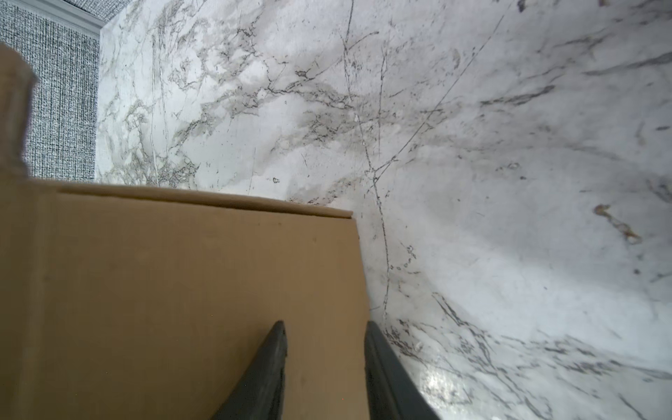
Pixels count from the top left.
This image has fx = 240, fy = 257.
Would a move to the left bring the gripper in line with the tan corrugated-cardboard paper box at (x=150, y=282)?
Yes.

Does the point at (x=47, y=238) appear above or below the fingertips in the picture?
Above.

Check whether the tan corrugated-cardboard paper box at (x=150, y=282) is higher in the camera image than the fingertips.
Yes.

